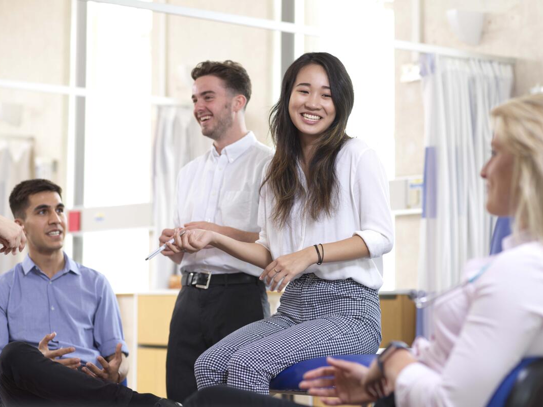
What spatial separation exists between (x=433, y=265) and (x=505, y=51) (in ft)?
4.91

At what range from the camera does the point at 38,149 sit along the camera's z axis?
25.4 feet

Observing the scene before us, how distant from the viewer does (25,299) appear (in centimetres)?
305

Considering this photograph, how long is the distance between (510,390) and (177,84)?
569cm

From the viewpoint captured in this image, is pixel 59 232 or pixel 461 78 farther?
pixel 461 78

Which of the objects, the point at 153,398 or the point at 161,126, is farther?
the point at 161,126

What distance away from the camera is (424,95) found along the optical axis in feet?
15.5

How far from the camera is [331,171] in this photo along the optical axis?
2.26 m

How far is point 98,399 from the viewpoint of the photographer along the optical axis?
2.49m

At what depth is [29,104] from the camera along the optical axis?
26.0 feet

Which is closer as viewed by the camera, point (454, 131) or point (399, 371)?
point (399, 371)

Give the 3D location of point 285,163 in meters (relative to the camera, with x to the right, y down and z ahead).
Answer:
(0.04, -0.11, 2.35)

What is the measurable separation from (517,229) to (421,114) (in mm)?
4219

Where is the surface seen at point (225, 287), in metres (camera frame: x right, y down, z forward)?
(-0.15, 0.27, 2.75)

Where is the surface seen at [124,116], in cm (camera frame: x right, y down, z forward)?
(-128, -75, 738)

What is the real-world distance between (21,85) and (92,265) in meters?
2.18

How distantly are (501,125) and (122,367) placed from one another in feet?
6.48

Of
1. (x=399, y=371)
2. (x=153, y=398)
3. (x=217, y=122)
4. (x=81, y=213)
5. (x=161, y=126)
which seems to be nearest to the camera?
(x=399, y=371)

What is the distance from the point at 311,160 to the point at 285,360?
1.90 feet

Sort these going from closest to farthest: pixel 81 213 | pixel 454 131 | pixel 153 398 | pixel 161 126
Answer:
1. pixel 153 398
2. pixel 454 131
3. pixel 161 126
4. pixel 81 213

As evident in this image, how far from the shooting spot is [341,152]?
229 cm

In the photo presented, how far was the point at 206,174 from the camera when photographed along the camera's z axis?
2956 mm

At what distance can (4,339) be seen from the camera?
9.75ft
